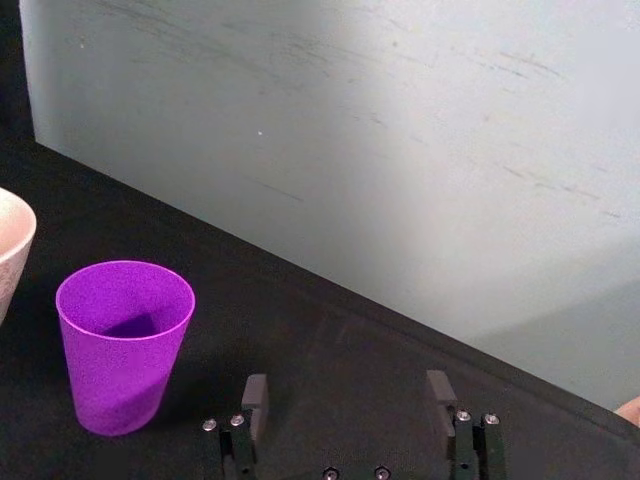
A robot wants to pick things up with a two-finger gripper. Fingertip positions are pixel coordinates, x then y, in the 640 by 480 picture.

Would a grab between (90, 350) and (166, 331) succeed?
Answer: No

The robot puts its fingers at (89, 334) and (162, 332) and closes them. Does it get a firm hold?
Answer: No

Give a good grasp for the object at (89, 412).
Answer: [[32, 335], [207, 331]]

